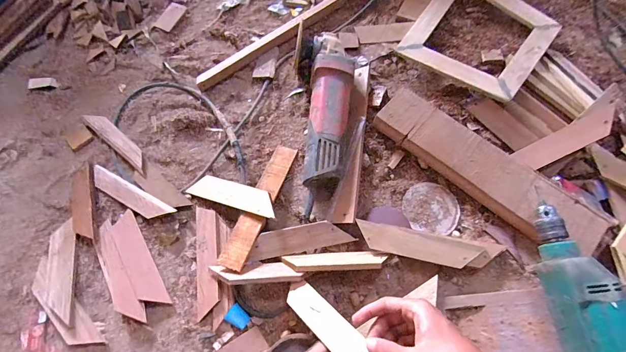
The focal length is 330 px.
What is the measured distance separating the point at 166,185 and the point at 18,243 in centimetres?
23.3

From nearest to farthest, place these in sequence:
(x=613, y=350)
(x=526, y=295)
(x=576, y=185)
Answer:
(x=613, y=350) < (x=526, y=295) < (x=576, y=185)

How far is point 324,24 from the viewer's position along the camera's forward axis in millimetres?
623

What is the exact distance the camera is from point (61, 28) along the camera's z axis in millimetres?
633

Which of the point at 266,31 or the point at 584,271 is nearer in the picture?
the point at 584,271

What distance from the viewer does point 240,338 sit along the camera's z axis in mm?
441

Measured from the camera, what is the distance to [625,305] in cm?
36.6

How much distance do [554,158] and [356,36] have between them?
382mm

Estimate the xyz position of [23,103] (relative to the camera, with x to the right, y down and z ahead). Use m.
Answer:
(-0.510, -0.127, 0.580)

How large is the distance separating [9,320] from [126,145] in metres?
0.289

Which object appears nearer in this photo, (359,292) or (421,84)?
(359,292)

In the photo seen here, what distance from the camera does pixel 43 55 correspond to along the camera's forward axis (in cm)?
61.8

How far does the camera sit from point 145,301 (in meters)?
0.455

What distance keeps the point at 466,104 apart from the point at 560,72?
15.6cm

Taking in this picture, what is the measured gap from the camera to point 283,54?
1.950ft

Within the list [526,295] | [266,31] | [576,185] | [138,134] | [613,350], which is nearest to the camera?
[613,350]

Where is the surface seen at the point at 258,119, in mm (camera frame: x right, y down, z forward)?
(-92, -96, 562)

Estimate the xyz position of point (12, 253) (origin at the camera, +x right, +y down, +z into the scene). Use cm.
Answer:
(-45.0, 11.5, 49.4)

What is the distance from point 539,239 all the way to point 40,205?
736 millimetres

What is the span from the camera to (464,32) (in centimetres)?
59.2

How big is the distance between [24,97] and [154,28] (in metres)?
0.257

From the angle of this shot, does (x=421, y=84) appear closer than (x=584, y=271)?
No

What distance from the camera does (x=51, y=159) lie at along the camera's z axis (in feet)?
1.798
